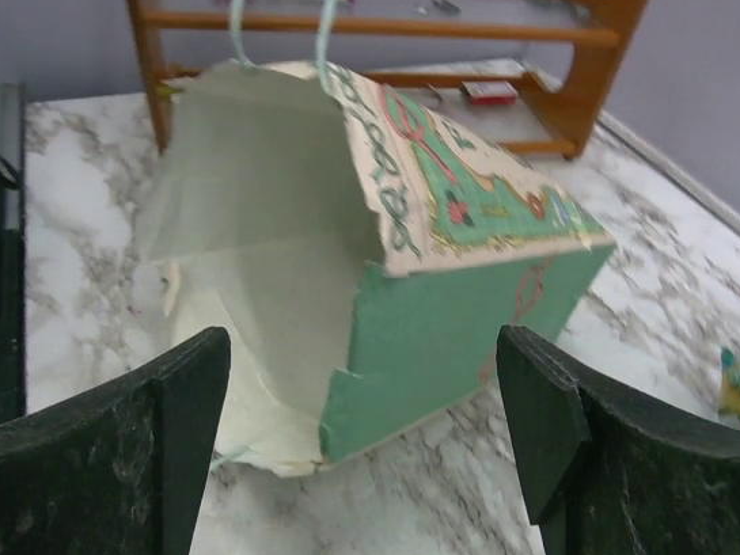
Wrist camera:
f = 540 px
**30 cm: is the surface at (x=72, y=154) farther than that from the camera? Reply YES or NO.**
YES

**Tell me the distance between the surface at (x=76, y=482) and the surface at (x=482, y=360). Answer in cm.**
About 27.3 cm.

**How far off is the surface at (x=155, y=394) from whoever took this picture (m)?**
The depth is 0.100 m.

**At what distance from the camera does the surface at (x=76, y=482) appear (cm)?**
7.5 cm, roughly.

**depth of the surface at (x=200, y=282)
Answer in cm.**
Close to 36.5 cm.

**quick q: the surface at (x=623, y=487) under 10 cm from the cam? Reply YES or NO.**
YES

